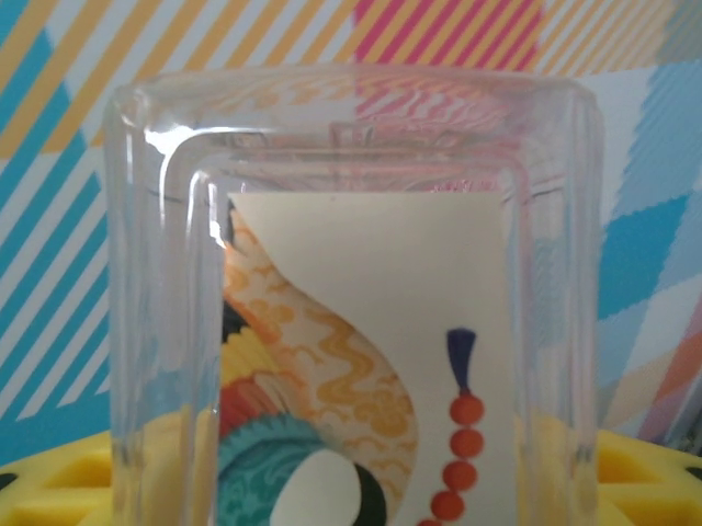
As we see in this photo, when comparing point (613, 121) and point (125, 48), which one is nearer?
point (125, 48)

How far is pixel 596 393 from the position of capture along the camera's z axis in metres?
0.363

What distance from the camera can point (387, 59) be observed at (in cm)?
15.0

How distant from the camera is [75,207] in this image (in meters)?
0.127

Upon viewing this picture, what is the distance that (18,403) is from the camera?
0.146 m

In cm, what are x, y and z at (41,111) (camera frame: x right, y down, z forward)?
(-8.1, -4.1, 11.3)

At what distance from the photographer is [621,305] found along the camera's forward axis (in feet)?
1.043

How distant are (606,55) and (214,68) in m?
0.177

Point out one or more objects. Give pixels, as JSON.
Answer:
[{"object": "clear bottle", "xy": [351, 132]}, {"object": "cream label", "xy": [439, 275]}]

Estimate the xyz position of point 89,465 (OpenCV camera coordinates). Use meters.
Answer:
(-0.042, 0.033, 0.070)

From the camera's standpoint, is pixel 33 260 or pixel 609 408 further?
pixel 609 408

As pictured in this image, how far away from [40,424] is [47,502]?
0.120 meters

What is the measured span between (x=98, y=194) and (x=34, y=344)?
56mm

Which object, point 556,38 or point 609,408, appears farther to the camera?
point 609,408

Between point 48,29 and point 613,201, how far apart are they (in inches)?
10.84

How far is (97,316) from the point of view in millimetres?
145

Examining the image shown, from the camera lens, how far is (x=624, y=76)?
0.208m

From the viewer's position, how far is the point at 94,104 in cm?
11.8
